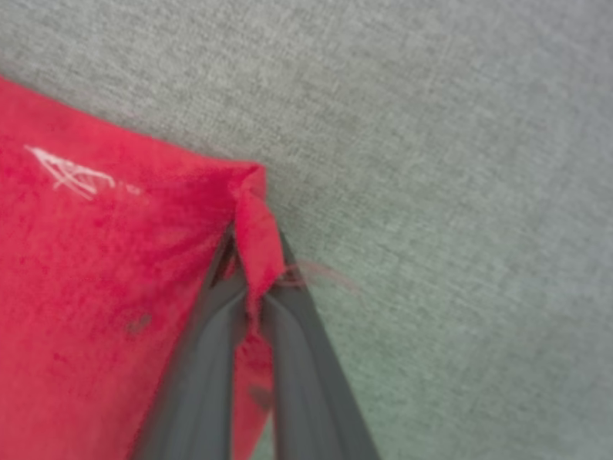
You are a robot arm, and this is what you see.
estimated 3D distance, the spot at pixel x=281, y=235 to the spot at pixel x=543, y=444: 10.6 centimetres
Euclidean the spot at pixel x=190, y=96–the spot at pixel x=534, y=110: 9.6 centimetres
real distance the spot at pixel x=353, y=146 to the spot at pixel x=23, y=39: 8.8 centimetres
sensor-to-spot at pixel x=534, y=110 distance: 11.4 centimetres
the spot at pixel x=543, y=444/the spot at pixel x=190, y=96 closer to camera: the spot at pixel x=190, y=96
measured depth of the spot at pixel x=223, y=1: 9.1 centimetres
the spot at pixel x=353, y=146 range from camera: 10.2 centimetres
